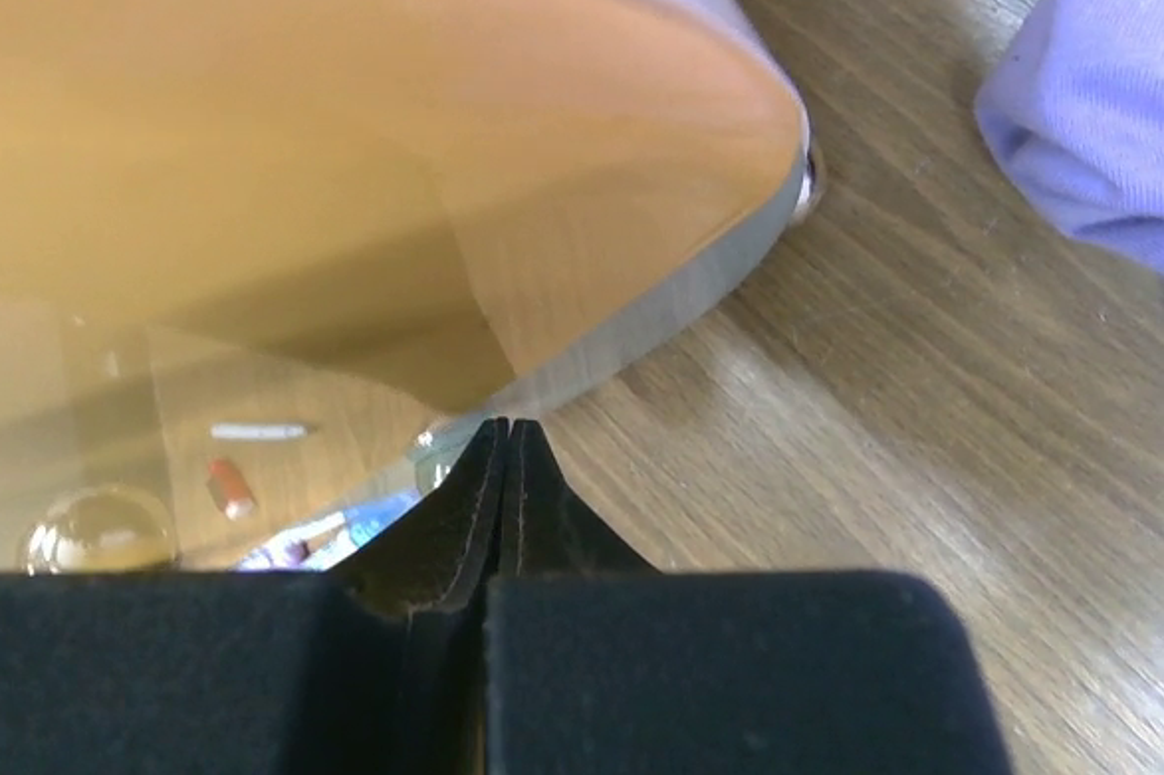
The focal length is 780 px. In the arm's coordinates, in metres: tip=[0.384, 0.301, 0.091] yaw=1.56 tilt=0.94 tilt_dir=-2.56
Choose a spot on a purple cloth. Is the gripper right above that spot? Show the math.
Purple cloth: at (1077, 98)
Spot straight below the gripper: (686, 379)
Offset right in the picture ≈ 0.085 m
Offset up in the picture ≈ 0.058 m
Picture right, in the arm's axes = (cos(yaw), sin(yaw)) = (cos(1.56), sin(1.56)) = (0.011, 1.000)
Picture up, in the arm's axes = (-sin(yaw), cos(yaw)) = (-1.000, 0.011)
Move = offset right * picture right + offset up * picture up = 0.085 * (0.011, 1.000) + 0.058 * (-1.000, 0.011) = (-0.057, 0.086) m
New position = tip + move = (0.384, 0.301) + (-0.057, 0.086) = (0.327, 0.387) m
Distance to move = sqrt((-0.057)^2 + 0.086^2) = 0.103 m
Lined up (within 0.02 m)? 0.103 >= 0.02, so no
